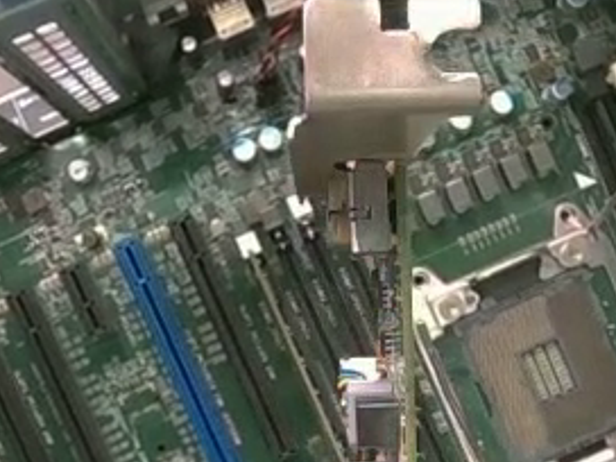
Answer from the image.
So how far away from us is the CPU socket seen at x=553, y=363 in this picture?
About 30.7 cm
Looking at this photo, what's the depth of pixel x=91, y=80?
About 27.4 cm
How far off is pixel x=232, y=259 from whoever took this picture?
About 30.9 cm
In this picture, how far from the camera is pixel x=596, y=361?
About 30.7 cm
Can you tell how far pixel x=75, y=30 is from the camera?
About 23.3 cm
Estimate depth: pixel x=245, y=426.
About 30.4 cm
